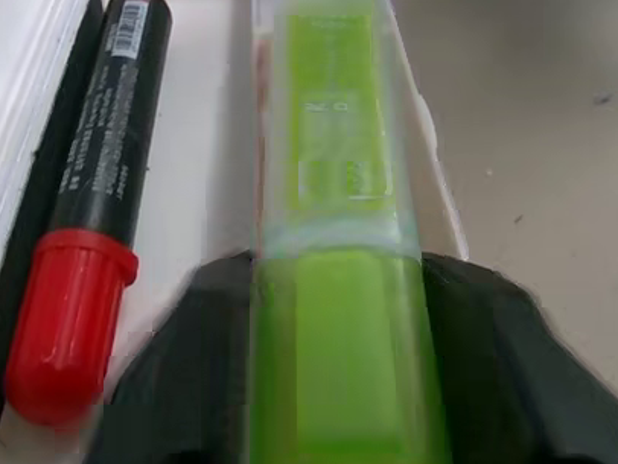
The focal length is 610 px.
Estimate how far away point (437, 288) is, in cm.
9.1
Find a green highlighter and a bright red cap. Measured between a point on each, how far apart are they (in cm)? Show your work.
Green highlighter: at (347, 416), depth ≈ 7.7 cm
Bright red cap: at (82, 271), depth ≈ 10.4 cm
Gap across the image ≈ 4.7 cm
Depth gap = 10.4 − 7.7 = 2.7 cm
Total distance = √(gap across the image² + depth gap²) = √(4.7² + 2.7²) = 5.4 cm
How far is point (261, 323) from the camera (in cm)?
9.2
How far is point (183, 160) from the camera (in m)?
0.140
